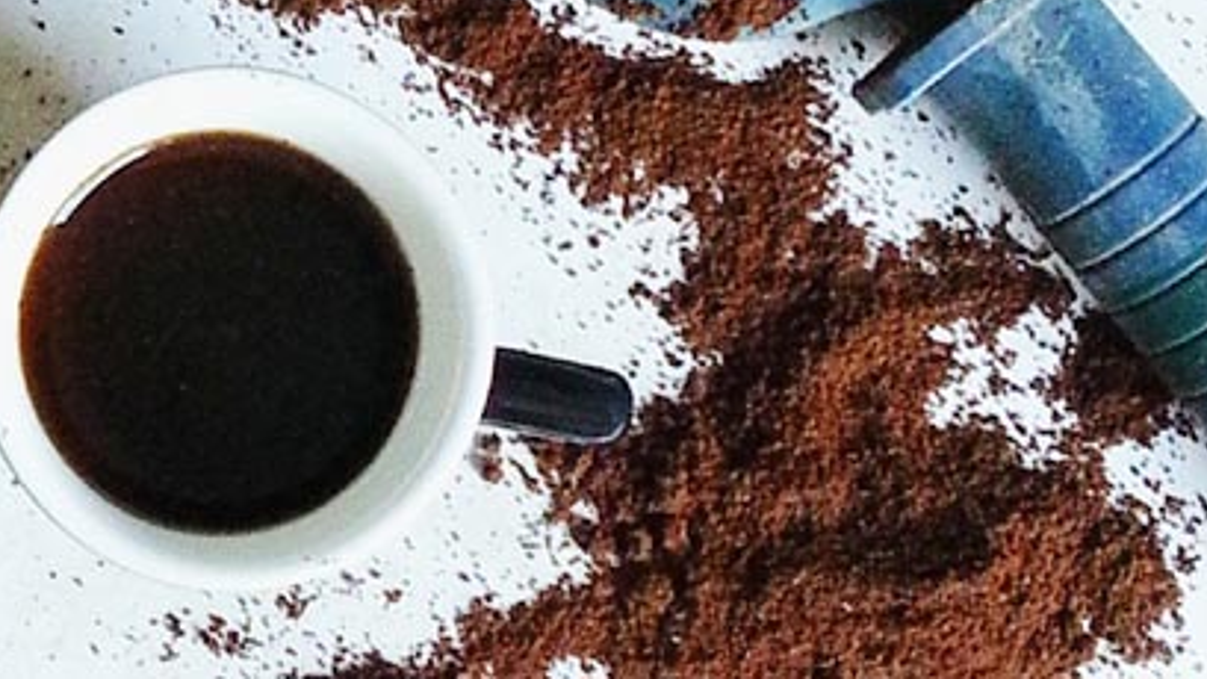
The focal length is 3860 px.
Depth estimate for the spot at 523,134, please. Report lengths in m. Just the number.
0.506
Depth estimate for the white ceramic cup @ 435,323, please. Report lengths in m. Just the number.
0.478
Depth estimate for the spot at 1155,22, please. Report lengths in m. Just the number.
0.504
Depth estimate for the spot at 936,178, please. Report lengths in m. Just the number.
0.506
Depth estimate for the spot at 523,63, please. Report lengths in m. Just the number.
0.505
